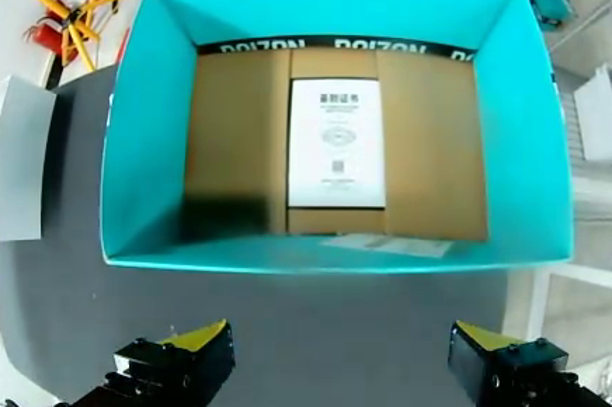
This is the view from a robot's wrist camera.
> The white paper card near (336, 145) — how wide is it in reality?
I'd put it at 11.1cm.
> Could you estimate how far the white paper card near (336, 145) is from the camera?
Looks like 34.5cm.
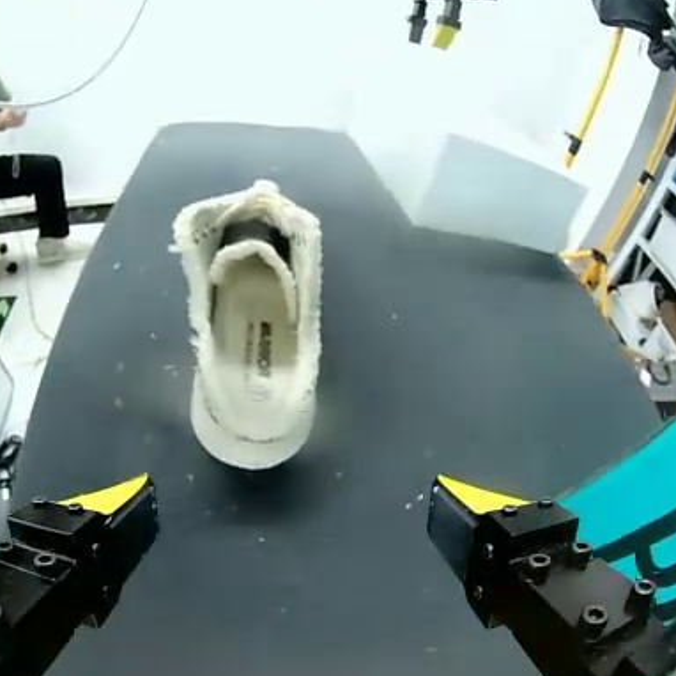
> The shoe near (252, 331) — how wide is it in reality?
I'd put it at 7.7cm.
> Could you estimate how far the shoe near (252, 331) is from the camera?
Looks like 26.6cm.
